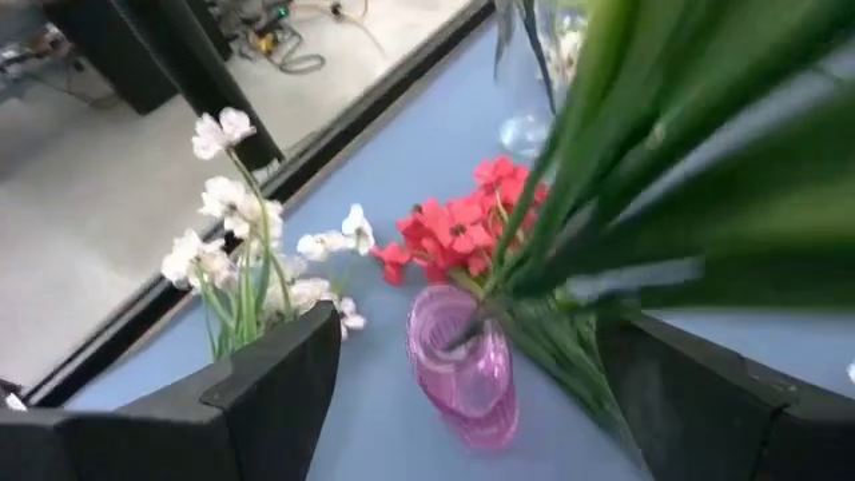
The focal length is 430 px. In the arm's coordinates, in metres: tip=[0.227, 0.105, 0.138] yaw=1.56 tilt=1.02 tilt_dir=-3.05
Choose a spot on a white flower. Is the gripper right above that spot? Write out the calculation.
White flower: at (357, 229)
Spot straight below the gripper: (496, 430)
Error right in the image ~ -0.091 m
Error up in the image ~ 0.156 m
Image right, in the arm's axes = (cos(yaw), sin(yaw)) = (cos(1.56), sin(1.56)) = (0.011, 1.000)
Image up, in the arm's axes = (-sin(yaw), cos(yaw)) = (-1.000, 0.011)
Move = error right * image right + error up * image up = -0.091 * (0.011, 1.000) + 0.156 * (-1.000, 0.011) = (-0.157, -0.089) m
New position = tip + move = (0.227, 0.105) + (-0.157, -0.089) = (0.070, 0.016) m
Distance to move = sqrt((-0.157)**2 + (-0.089)**2) = 0.180 m
Lined up (within 0.02 m)? 0.180 >= 0.02, so no
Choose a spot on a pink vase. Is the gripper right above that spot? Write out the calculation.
Pink vase: at (464, 376)
Spot straight below the gripper: (496, 430)
Error right in the image ~ -0.011 m
Error up in the image ~ 0.016 m
Image right, in the arm's axes = (cos(yaw), sin(yaw)) = (cos(1.56), sin(1.56)) = (0.011, 1.000)
Image up, in the arm's axes = (-sin(yaw), cos(yaw)) = (-1.000, 0.011)
Move = error right * image right + error up * image up = -0.011 * (0.011, 1.000) + 0.016 * (-1.000, 0.011) = (-0.016, -0.011) m
New position = tip + move = (0.227, 0.105) + (-0.016, -0.011) = (0.211, 0.094) m
Distance to move = sqrt((-0.016)**2 + (-0.011)**2) = 0.019 m
Lined up (within 0.02 m)? 0.019 < 0.02, so yes
